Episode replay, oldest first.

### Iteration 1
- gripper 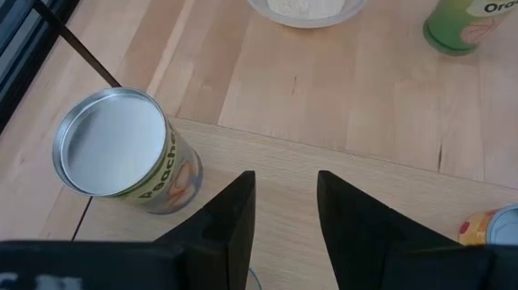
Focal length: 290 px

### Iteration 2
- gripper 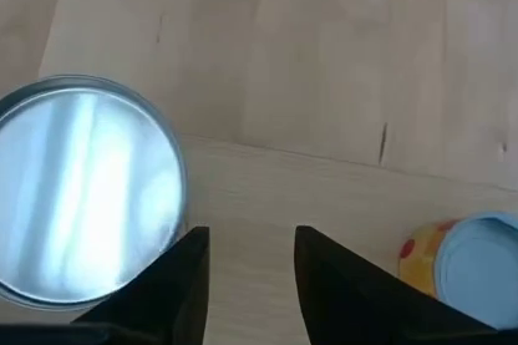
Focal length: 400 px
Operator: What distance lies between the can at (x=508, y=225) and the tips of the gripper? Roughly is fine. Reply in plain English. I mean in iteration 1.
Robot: Straight-line range from the fingertips to the can at (x=508, y=225): 20 centimetres.
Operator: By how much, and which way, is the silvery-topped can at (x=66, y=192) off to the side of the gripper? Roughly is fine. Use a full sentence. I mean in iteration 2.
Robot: The horizontal offset in the image from the tool tip to the silvery-topped can at (x=66, y=192) is 5 centimetres to the left.
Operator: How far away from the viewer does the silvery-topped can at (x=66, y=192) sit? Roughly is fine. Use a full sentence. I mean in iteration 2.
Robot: The camera is separated from the silvery-topped can at (x=66, y=192) by 12 centimetres.
